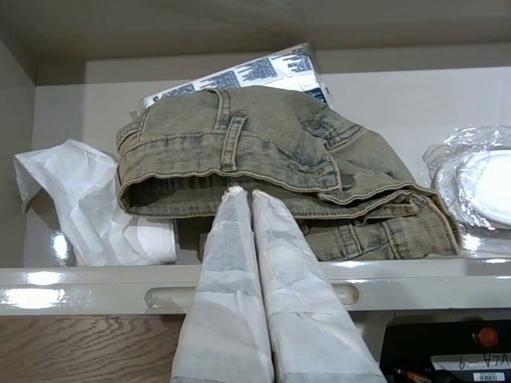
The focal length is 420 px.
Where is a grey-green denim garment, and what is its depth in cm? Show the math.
Location: (252, 137)
Edges: (120, 130), (445, 209)
Size in the image = √((445 - 120)² + (209 - 130)²) = 334 px
True size ≈ 27.8 cm
Depth = focal length · true size / size in the image = 420 · 27.8 / 334 = 35.0 cm
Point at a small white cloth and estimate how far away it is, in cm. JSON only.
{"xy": [118, 239], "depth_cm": 40.0}
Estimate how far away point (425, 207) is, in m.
0.307
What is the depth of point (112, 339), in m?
0.842
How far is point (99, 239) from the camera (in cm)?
39.3
